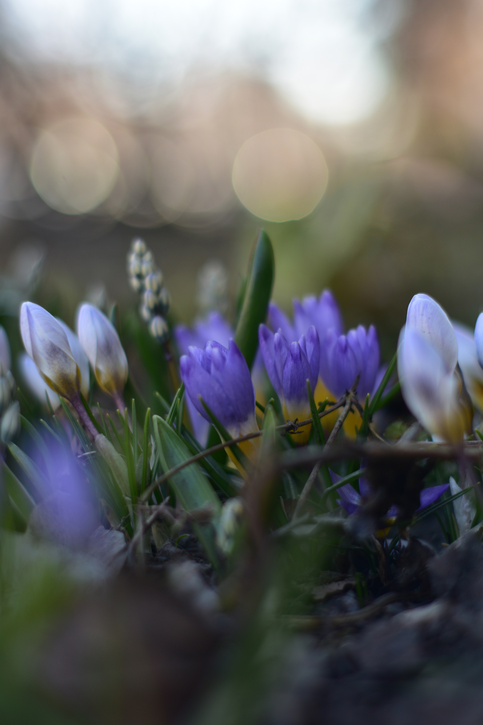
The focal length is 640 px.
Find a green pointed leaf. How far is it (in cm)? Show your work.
Position in the image: (187, 482)
Edges: (157, 415), (218, 565)
Size in the image = sqrt((218 - 157)^2 + (565 - 415)^2) = 162 px
Actual size: about 4.7 cm
Depth = focal length * actual size / size in the image = 640 * 4.7 / 162 = 18.6 cm
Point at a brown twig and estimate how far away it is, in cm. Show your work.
Position in the image: (329, 443)
Edges: (293, 520), (358, 375)
Size in the image = sqrt((358 - 293)^2 + (520 - 375)^2) = 159 px
Actual size: about 4.4 cm
Depth = focal length * actual size / size in the image = 640 * 4.4 / 159 = 17.7 cm
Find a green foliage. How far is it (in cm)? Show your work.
Position in the image: (256, 296)
Edges: (249, 367), (265, 232)
Size in the image = sqrt((265 - 249)^2 + (367 - 232)^2) = 136 px
Actual size: about 5.3 cm
Depth = focal length * actual size / size in the image = 640 * 5.3 / 136 = 24.9 cm
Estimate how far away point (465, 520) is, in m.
0.189
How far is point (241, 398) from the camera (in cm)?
19.8
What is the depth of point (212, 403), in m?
0.198
